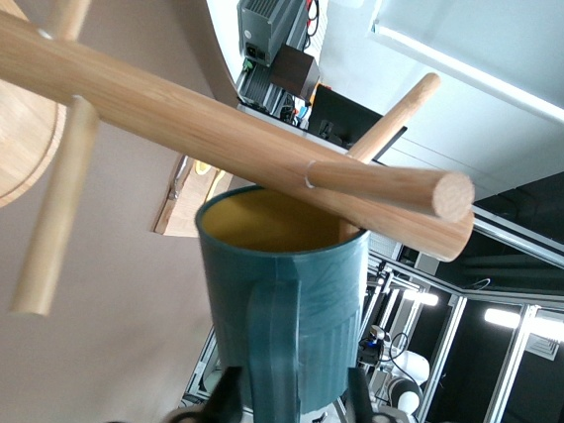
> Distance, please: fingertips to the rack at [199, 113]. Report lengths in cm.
About 12 centimetres
